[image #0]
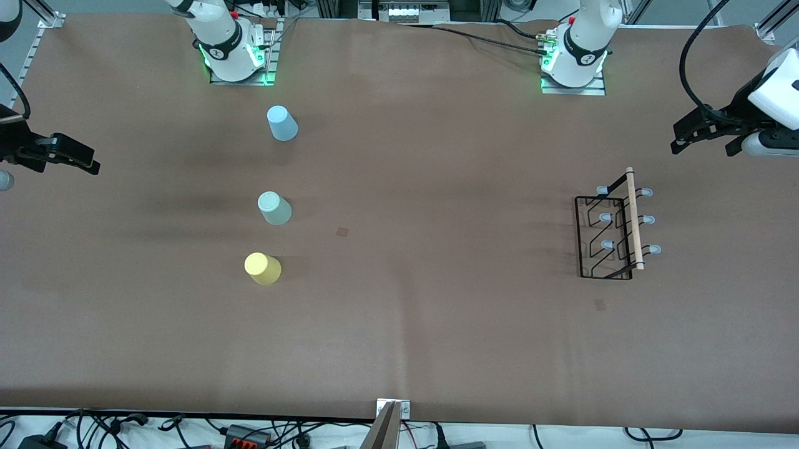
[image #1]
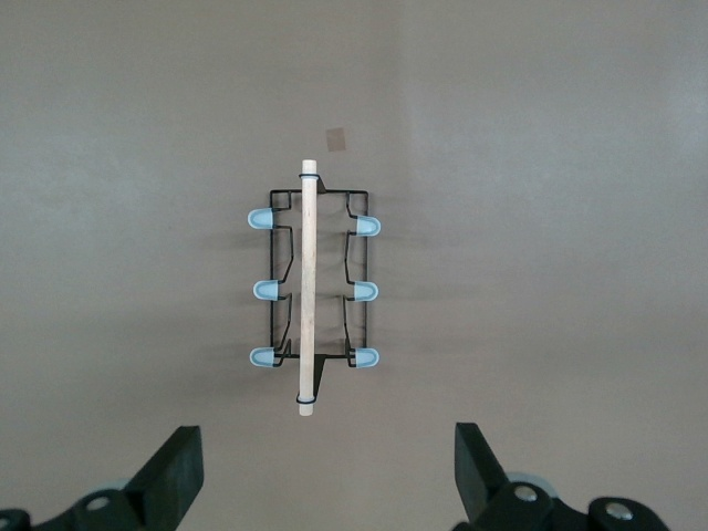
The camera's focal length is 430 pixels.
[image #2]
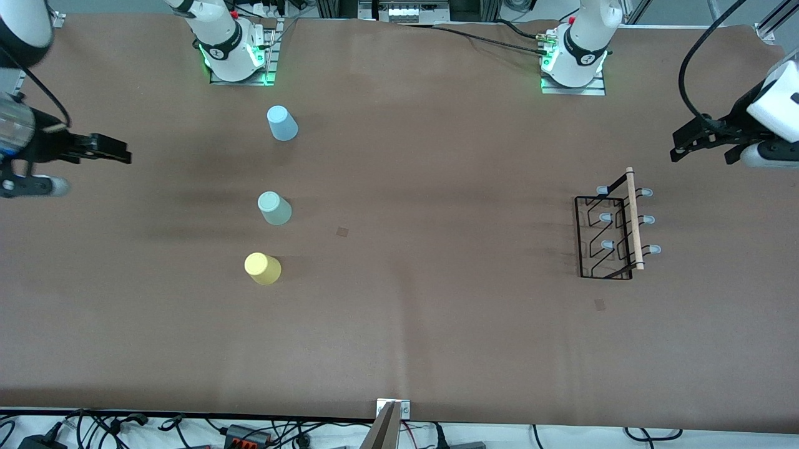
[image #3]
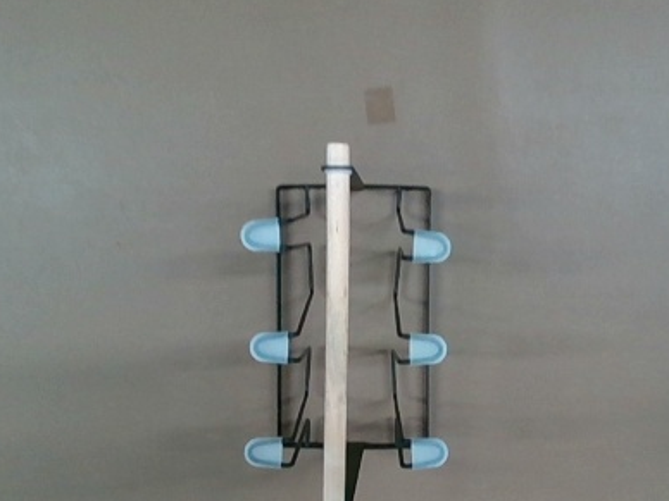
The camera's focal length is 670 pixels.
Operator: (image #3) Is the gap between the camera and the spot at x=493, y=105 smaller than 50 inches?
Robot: yes
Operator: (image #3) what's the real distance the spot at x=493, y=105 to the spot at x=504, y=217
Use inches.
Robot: 3.7
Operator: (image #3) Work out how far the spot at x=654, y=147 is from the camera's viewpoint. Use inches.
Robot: 21.6
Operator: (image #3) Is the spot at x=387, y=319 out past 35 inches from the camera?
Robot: no
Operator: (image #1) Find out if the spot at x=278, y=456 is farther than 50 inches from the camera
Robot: no
